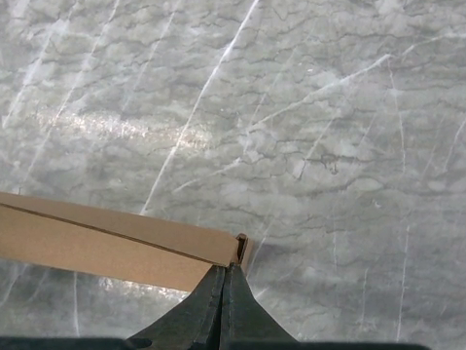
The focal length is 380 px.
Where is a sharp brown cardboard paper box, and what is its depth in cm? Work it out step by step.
Pixel: (57, 234)
Endpoints: (76, 270), (87, 207)
Apparent span = √((87 - 76)² + (270 - 207)²) = 64 px
Actual span ≈ 2.8 cm
Distance from the camera = focal length · actual span / apparent span = 380 · 2.8 / 64 = 16.6 cm
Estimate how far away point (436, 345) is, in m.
0.232
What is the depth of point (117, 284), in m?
0.246
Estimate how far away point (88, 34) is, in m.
0.236
